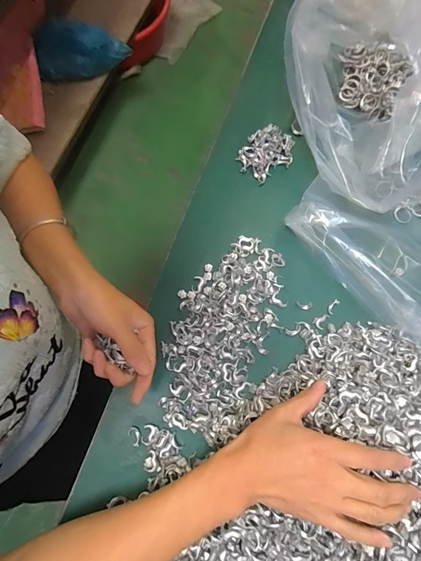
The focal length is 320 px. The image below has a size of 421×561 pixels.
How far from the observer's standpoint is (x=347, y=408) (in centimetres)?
31.0

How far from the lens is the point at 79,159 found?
1191 mm

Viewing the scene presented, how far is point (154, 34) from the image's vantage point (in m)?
1.33

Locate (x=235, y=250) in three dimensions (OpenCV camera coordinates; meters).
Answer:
(0.030, -0.035, 0.384)

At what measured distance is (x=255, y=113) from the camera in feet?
1.43

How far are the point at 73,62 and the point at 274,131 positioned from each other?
2.979ft

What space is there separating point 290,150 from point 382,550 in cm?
42.2

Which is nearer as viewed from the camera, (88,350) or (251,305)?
(88,350)

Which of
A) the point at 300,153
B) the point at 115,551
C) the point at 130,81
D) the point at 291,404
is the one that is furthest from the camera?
the point at 130,81

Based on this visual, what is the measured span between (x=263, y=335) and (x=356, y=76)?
14.77 inches

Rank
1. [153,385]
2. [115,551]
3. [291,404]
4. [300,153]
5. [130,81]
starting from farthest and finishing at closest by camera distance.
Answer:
[130,81], [300,153], [153,385], [291,404], [115,551]

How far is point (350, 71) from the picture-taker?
1.479 ft

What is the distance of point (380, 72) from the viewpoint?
43.4cm

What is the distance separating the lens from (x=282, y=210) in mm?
405

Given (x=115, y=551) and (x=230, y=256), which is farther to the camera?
(x=230, y=256)

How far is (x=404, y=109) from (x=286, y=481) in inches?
13.86

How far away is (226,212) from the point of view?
1.314 feet

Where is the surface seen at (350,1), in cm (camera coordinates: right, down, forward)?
(19.2, -38.2, 44.2)

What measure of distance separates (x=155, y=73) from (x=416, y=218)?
123.6 cm

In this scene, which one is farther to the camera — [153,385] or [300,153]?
[300,153]

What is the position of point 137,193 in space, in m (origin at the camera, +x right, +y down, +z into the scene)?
(-0.273, -0.322, 1.201)

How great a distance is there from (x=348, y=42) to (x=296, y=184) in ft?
0.75

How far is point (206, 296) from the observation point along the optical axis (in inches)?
14.66
